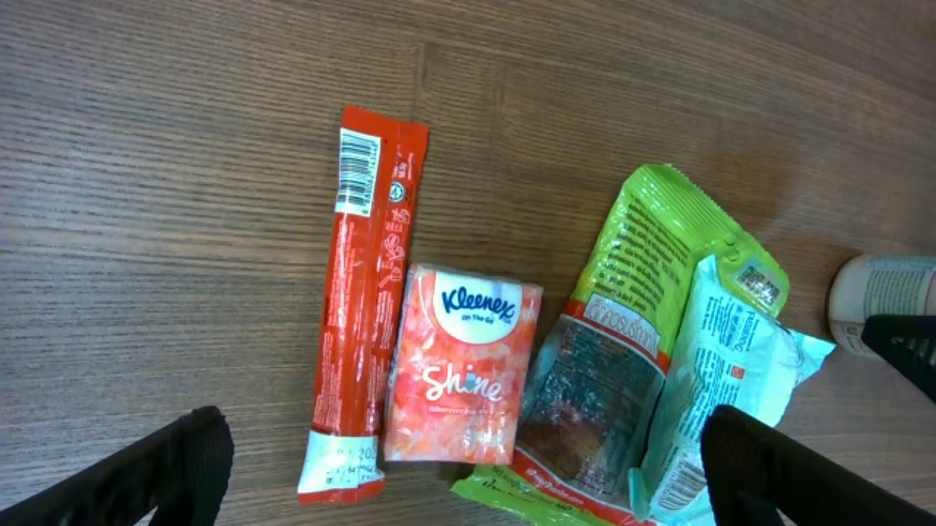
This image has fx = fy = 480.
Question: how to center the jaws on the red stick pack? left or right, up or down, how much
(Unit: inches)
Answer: Correction is 1.3 inches to the left and 1.1 inches up.

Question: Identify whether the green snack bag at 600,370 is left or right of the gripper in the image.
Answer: Right, I think.

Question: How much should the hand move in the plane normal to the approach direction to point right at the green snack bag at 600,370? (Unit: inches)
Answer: The alignment correction needed for the green snack bag at 600,370 in the gripper frame is 2.3 inches to the right and 2.4 inches down.

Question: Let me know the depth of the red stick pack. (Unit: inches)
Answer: About 7.4 inches from the camera.

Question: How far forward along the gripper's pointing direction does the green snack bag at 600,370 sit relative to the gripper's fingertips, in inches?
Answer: Still 3.7 inches.

